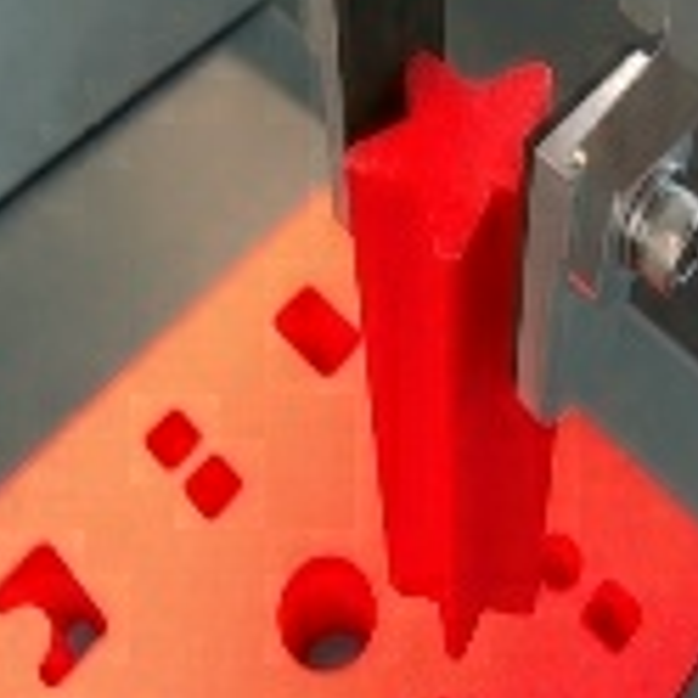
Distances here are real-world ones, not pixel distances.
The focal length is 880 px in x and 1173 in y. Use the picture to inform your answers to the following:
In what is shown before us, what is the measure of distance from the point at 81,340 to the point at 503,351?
0.341 meters

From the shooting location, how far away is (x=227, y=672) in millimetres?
310

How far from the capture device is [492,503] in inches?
6.55

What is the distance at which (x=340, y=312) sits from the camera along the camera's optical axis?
388mm

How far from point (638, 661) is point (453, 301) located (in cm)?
21.1

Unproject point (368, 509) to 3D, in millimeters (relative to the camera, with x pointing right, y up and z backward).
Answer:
(8, -47, -337)

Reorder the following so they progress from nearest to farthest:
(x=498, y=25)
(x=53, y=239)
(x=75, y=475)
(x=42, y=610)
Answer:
(x=42, y=610), (x=75, y=475), (x=498, y=25), (x=53, y=239)

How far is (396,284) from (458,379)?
1.5cm

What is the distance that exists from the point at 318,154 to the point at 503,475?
359mm

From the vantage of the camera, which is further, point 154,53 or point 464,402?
point 154,53

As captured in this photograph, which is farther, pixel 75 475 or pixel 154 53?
pixel 154 53

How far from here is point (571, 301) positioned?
0.120 metres

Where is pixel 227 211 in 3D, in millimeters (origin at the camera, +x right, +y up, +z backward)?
(-64, 55, -488)

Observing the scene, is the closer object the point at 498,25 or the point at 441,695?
the point at 441,695

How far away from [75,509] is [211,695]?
81 mm

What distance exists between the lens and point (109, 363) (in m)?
0.442

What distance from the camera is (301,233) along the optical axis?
1.343 feet

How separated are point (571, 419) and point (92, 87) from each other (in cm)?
31.7

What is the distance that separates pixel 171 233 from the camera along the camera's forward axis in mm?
482

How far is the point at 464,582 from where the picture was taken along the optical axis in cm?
17.3

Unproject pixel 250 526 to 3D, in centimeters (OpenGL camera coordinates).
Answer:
(-3.7, -5.1, -33.8)

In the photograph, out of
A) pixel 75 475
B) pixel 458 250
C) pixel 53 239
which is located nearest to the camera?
pixel 458 250

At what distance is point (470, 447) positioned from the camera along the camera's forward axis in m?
0.153
